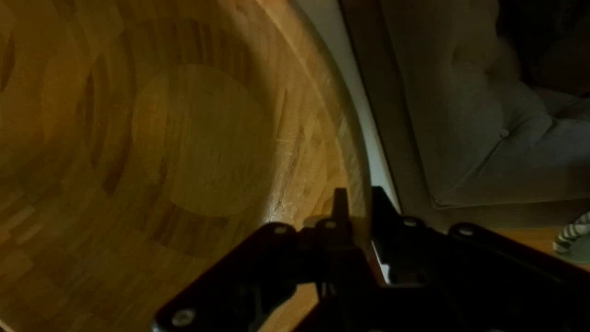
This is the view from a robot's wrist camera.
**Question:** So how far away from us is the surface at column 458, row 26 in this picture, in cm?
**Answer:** 59.3 centimetres

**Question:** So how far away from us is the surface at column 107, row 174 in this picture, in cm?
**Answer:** 23.8 centimetres

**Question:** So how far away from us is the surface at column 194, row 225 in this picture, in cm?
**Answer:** 23.2 centimetres

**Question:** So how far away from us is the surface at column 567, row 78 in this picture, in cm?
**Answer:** 70.1 centimetres

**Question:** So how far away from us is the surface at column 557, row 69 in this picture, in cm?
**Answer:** 70.0 centimetres

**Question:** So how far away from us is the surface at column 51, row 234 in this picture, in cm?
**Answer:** 21.9 centimetres

